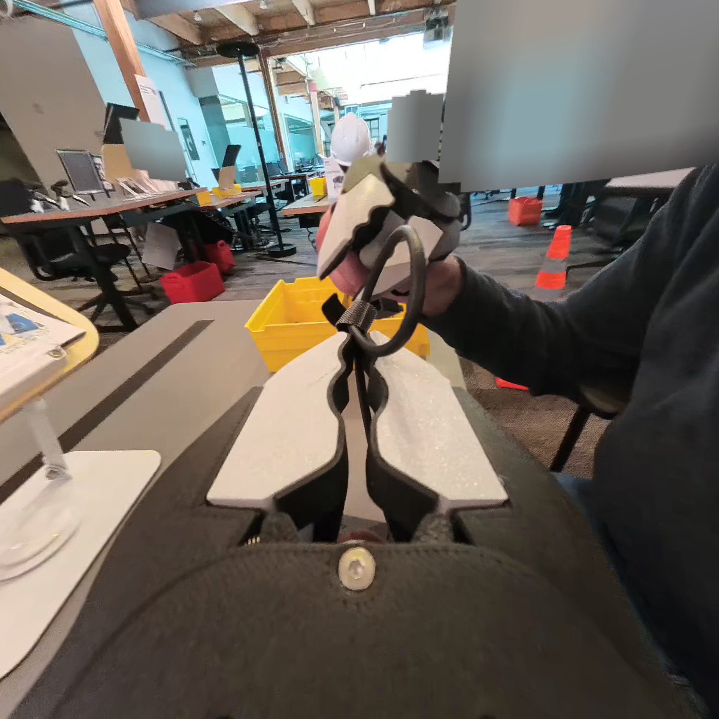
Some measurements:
Work out how far the yellow bin at (288, 330) is from the camera's viewpoint. I need it in cm. No need to be exact.

48

From the camera, how far is the grey table at (155, 373) (cm)? No need to be exact.

58

If I'm looking through this camera, how far away is the surface at (234, 415) (cm)? No need to be exact.

8

